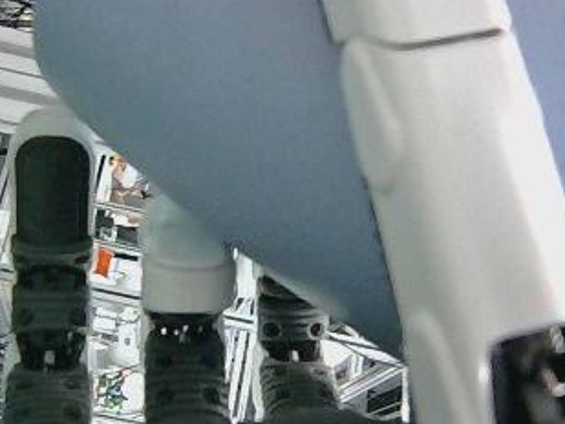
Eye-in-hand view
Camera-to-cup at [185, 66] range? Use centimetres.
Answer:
13.0 cm, roughly.
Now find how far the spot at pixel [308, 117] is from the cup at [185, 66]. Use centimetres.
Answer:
I get 2.6 cm.
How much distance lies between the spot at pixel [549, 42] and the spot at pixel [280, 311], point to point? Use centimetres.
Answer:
Close to 10.7 cm.
